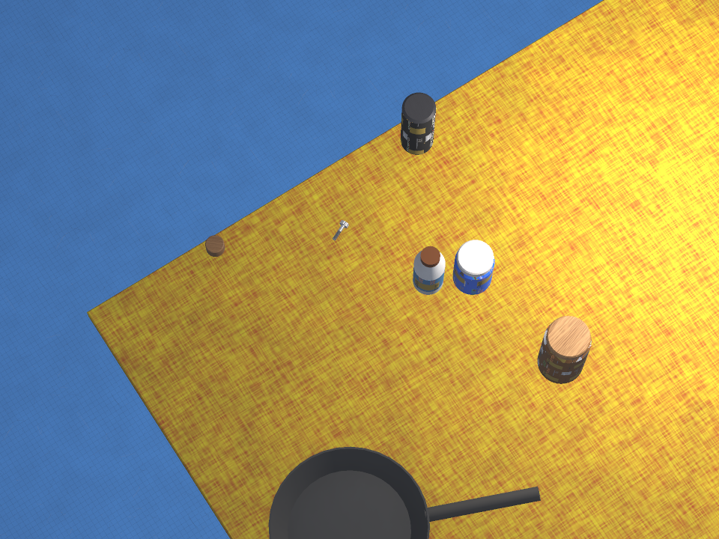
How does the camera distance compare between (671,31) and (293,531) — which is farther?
(671,31)

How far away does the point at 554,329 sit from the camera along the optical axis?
2866 mm

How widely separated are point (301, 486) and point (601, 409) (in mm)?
477

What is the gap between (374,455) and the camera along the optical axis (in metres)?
2.905

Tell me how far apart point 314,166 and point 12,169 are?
0.633 meters

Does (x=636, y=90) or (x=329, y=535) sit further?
(x=636, y=90)

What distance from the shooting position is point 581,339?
2860 millimetres

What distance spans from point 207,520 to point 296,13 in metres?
1.117

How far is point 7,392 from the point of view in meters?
3.877

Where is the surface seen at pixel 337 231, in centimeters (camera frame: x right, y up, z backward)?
(-3.5, 6.0, -305.6)

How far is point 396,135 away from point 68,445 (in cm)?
112.0

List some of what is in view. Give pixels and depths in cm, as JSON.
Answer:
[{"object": "bottle", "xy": [428, 271], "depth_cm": 294.2}, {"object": "cylinder", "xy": [215, 245], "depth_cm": 303.5}]

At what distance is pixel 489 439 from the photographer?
9.689 ft

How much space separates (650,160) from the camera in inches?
122.19

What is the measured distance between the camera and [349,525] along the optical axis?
2.906 m

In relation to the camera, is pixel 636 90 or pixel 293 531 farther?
pixel 636 90

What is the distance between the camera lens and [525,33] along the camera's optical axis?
13.568 ft

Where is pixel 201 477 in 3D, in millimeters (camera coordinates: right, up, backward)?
(-240, -316, -2935)
